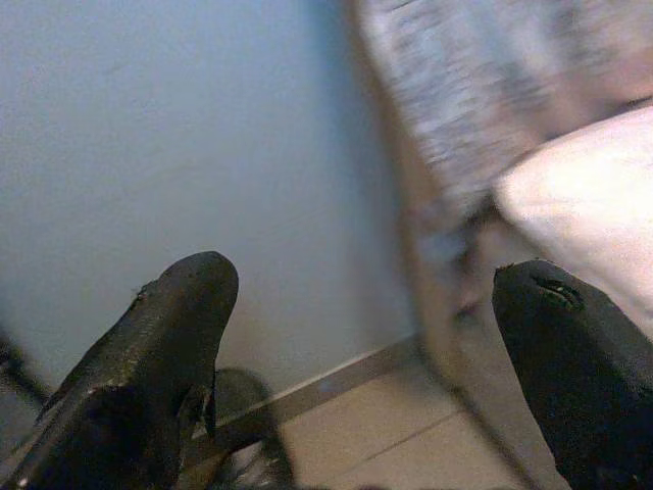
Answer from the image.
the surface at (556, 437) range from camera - 7.7 centimetres
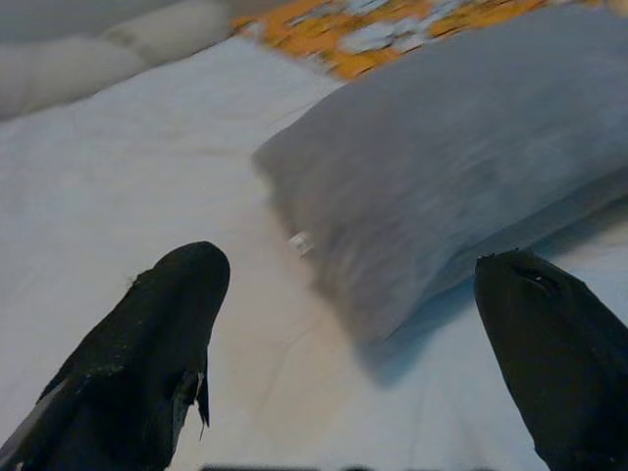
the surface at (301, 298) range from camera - 37.9 centimetres
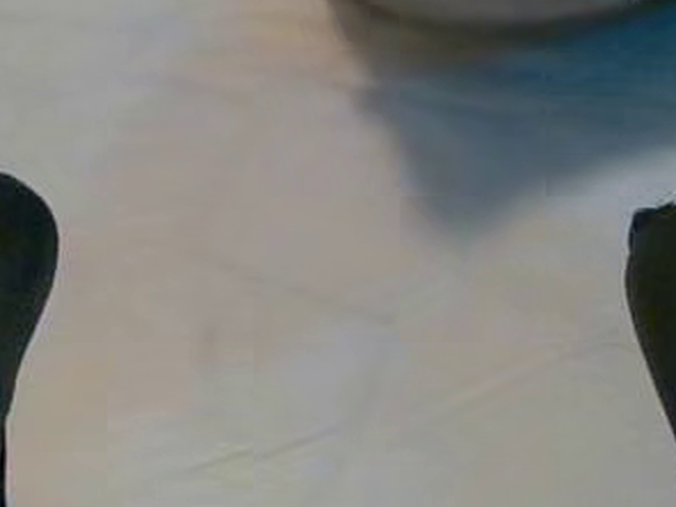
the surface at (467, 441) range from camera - 31.1 centimetres
